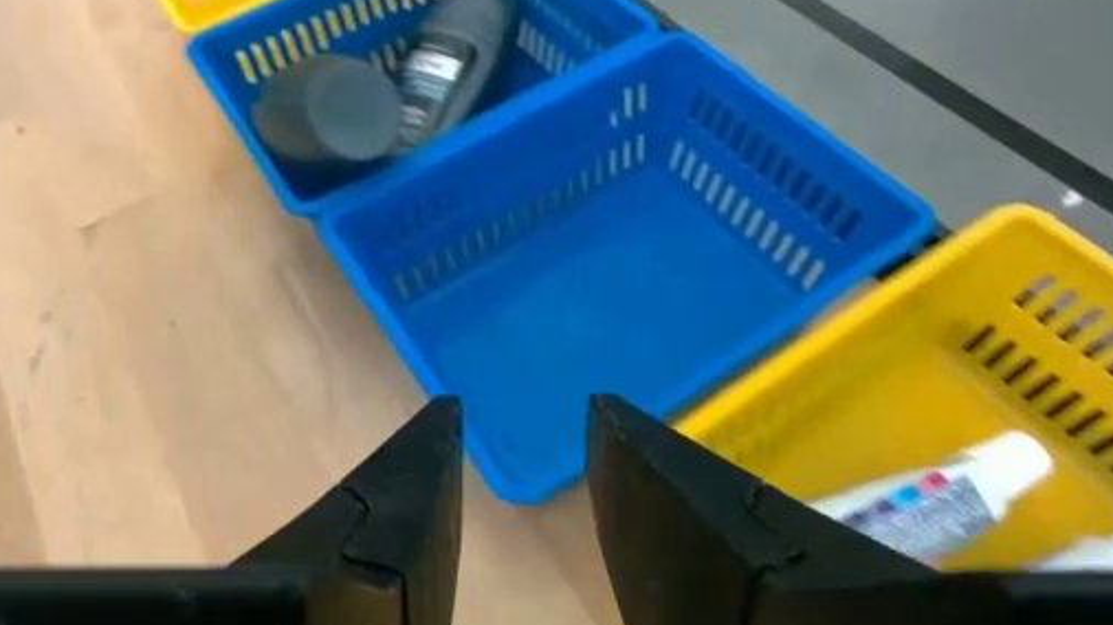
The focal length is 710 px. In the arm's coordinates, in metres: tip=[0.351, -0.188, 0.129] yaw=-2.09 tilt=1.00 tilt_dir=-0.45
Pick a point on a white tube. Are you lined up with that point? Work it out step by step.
White tube: pixel (933, 496)
Spot straight below the gripper: (533, 619)
Error right in the image: about 0.113 m
Error up in the image: about 0.023 m
Image right, in the arm's axes = (cos(yaw), sin(yaw)) = (cos(-2.09), sin(-2.09)) = (-0.496, -0.868)
Image up, in the arm's axes = (-sin(yaw), cos(yaw)) = (0.868, -0.496)
Move = error right * image right + error up * image up = 0.113 * (-0.496, -0.868) + 0.023 * (0.868, -0.496) = (-0.036, -0.109) m
New position = tip + move = (0.351, -0.188) + (-0.036, -0.109) = (0.315, -0.297) m
Length of the move = sqrt((-0.036)^2 + (-0.109)^2) = 0.115 m
Lined up (within 0.02 m)? 0.115 >= 0.02, so no
